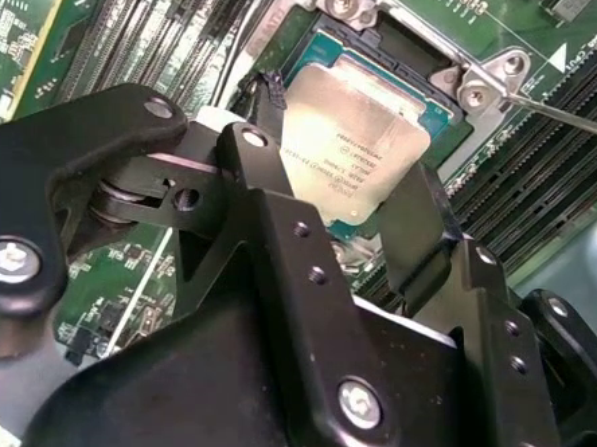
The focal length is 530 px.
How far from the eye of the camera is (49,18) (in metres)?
0.11

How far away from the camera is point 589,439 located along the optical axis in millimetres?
99

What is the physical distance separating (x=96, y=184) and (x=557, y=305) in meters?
0.10

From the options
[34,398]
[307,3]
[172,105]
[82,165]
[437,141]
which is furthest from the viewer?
[437,141]

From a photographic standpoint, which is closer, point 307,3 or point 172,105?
point 172,105

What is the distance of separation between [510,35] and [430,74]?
0.078ft

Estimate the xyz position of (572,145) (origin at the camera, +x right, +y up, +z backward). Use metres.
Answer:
(0.084, 0.024, -0.160)

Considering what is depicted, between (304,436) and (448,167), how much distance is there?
12.2 cm

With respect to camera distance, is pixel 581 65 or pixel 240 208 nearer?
pixel 240 208

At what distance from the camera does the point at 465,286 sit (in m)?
0.11

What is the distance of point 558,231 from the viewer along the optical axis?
0.18 meters

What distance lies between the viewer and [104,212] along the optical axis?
0.338 feet

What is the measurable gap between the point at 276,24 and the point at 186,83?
0.104 feet

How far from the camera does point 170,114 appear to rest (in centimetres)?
10.8

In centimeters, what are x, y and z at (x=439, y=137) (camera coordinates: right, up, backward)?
(4.3, 2.6, -16.0)

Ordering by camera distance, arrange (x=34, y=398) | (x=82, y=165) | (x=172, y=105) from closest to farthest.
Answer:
1. (x=34, y=398)
2. (x=82, y=165)
3. (x=172, y=105)

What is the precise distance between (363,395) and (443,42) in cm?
10.9

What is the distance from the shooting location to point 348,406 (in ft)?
0.21

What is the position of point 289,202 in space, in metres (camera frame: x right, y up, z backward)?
(-0.002, 0.004, -0.093)

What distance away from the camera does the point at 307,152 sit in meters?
0.15

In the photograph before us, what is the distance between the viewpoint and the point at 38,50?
11.7cm

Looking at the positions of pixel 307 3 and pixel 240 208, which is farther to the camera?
pixel 307 3

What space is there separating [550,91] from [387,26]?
5.3cm
